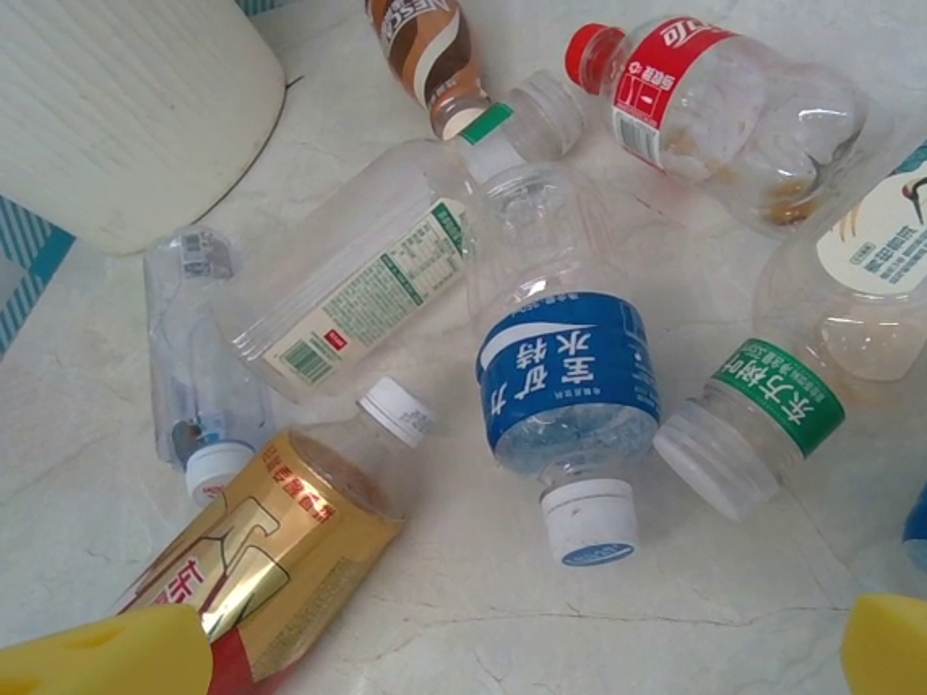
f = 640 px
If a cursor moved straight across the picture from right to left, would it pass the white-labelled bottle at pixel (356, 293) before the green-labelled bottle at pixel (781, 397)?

no

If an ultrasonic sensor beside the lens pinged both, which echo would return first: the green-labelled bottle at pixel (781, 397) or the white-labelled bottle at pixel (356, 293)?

the green-labelled bottle

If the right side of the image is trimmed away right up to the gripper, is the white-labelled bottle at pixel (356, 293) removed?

no

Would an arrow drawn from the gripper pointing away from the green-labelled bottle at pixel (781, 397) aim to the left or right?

left

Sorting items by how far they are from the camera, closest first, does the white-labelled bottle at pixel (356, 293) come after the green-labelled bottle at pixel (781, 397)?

yes

